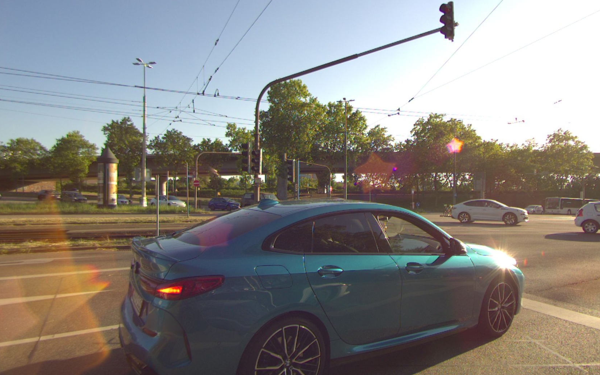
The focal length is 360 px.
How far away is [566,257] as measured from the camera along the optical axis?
8788mm

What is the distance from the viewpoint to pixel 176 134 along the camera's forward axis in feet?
248

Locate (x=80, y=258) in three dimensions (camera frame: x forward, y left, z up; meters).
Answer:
(8.22, 4.97, -1.55)

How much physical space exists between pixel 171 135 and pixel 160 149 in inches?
142

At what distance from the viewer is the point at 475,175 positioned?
55784 mm

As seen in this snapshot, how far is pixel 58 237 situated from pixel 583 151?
95978 millimetres

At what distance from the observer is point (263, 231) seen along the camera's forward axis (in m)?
2.63

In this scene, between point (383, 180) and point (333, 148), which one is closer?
point (333, 148)

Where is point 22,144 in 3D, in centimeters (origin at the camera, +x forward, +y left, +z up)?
(8207, 6176, 922)

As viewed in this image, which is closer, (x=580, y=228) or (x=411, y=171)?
(x=580, y=228)

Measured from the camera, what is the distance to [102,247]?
32.6 feet

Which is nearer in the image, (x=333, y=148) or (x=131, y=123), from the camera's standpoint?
(x=333, y=148)

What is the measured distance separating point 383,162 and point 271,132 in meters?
35.8

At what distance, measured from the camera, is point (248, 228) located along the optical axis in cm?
265

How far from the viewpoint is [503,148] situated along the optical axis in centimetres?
7381

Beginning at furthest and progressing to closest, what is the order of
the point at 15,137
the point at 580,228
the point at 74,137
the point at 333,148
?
the point at 15,137, the point at 74,137, the point at 333,148, the point at 580,228

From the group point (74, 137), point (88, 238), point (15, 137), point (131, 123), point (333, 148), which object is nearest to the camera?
point (88, 238)

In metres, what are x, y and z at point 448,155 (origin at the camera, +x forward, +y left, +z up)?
(67.67, -28.60, 5.93)

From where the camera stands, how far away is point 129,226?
53.0ft

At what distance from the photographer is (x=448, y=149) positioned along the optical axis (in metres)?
70.1

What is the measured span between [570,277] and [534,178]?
7591cm

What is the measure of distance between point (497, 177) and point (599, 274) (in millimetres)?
65541

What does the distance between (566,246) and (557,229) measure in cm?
698
